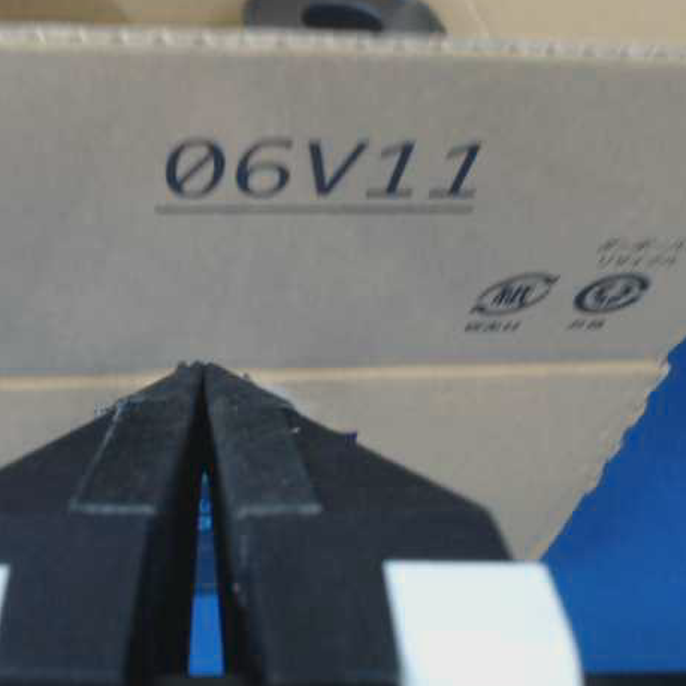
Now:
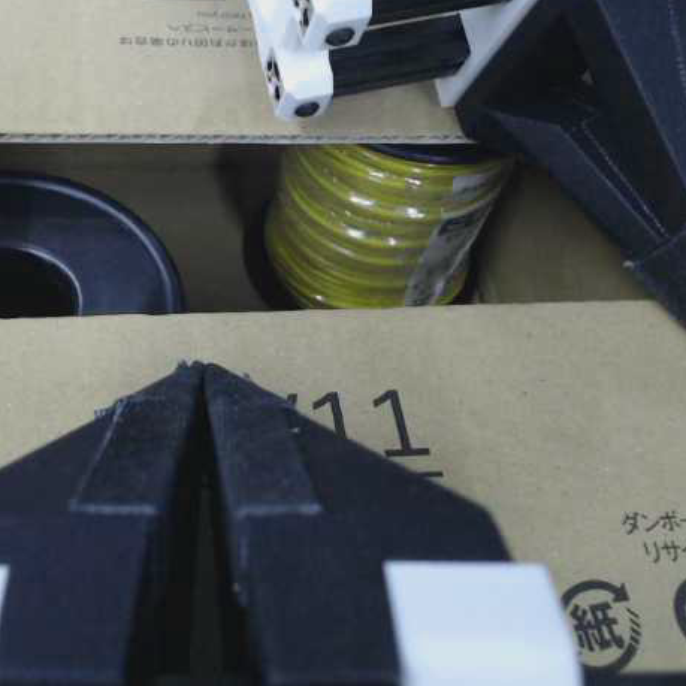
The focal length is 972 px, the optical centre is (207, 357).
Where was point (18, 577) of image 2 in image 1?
on the gripper
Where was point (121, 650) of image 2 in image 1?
on the gripper
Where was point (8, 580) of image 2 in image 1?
on the gripper
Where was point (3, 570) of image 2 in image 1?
on the gripper
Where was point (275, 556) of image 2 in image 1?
on the gripper
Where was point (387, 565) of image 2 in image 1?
on the gripper
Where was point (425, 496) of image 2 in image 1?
on the gripper
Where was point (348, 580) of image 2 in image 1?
on the gripper
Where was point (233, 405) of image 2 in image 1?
on the gripper
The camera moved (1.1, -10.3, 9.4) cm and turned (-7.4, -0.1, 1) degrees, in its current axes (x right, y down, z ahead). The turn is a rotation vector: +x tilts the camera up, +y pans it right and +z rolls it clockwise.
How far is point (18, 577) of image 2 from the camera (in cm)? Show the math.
Same point in image 1: it moves with the camera, so can't triangulate
Depth: about 8.4 cm
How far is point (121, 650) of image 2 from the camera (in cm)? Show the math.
Same point in image 1: it moves with the camera, so can't triangulate
Depth: about 7.5 cm
